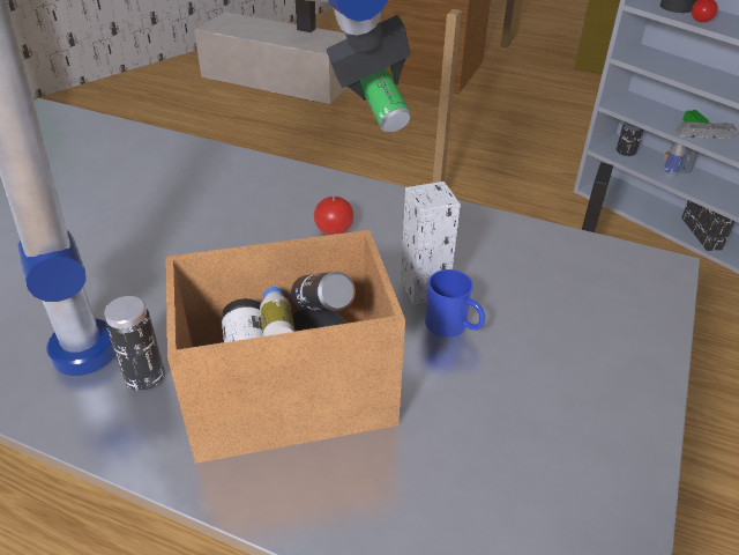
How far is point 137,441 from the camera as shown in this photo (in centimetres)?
100.2

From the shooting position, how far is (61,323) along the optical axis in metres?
1.045

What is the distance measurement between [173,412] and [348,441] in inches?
10.69

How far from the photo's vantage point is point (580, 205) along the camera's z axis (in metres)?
2.738

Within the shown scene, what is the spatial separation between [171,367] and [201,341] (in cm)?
24.4

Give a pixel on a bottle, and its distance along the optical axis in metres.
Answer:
[275, 312], 0.945 metres

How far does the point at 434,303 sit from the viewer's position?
1.136 meters

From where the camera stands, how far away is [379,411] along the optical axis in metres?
0.996

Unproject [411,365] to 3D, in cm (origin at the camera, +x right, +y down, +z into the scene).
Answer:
(6.9, 14.5, 112.0)

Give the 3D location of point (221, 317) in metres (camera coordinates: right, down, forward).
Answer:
(-0.230, 0.062, 1.063)

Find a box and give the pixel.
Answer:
(427, 236)

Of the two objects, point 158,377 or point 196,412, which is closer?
point 196,412

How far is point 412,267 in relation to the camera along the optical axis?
1.193 metres

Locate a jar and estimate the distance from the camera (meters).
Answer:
(134, 342), 1.001 meters

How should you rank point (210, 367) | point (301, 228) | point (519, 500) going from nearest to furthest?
point (210, 367) < point (519, 500) < point (301, 228)

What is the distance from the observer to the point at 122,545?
162.9 centimetres

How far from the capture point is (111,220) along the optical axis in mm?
1416

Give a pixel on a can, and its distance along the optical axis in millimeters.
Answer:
(323,291), 905 millimeters

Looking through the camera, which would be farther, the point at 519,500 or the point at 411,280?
the point at 411,280

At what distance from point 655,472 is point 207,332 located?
2.283 feet

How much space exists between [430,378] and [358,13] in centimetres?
56.0
